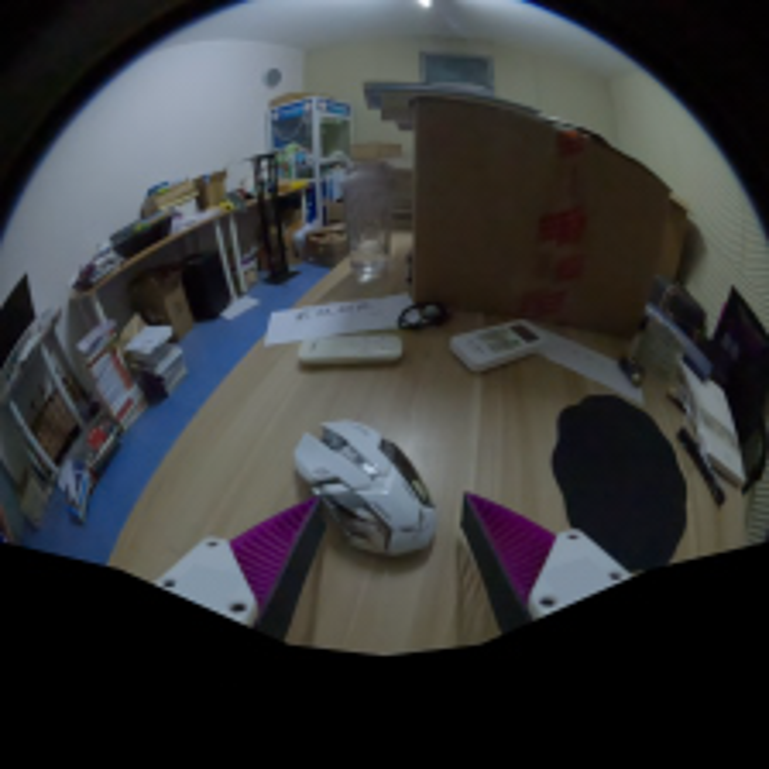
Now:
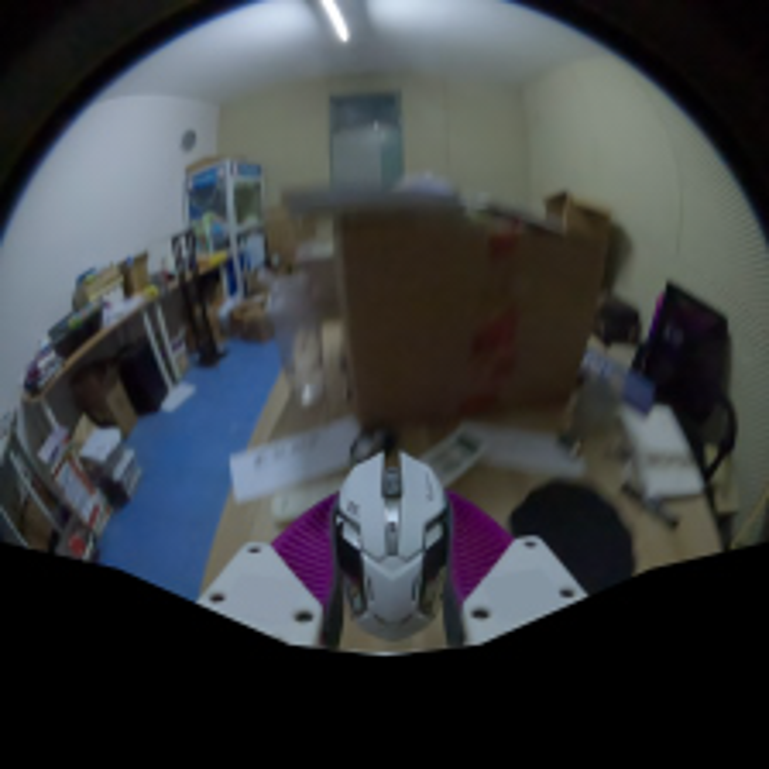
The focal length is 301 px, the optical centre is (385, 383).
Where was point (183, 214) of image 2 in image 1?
[265, 142]
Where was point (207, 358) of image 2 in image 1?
[277, 276]
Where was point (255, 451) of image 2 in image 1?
[299, 309]
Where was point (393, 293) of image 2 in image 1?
[462, 160]
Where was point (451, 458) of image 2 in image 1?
[506, 339]
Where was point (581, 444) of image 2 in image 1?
[642, 377]
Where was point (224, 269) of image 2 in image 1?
[305, 195]
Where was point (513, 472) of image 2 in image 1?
[569, 374]
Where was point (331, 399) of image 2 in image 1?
[390, 280]
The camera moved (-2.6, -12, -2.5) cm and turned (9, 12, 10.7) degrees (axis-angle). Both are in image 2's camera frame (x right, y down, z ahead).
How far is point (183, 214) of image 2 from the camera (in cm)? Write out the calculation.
In image 1: (265, 142)
Lens distortion: too large to triangulate
Depth by eye: about 224.8 cm
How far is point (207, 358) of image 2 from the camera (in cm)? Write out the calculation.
In image 1: (277, 276)
Lens distortion: too large to triangulate
Depth by eye: about 212.9 cm
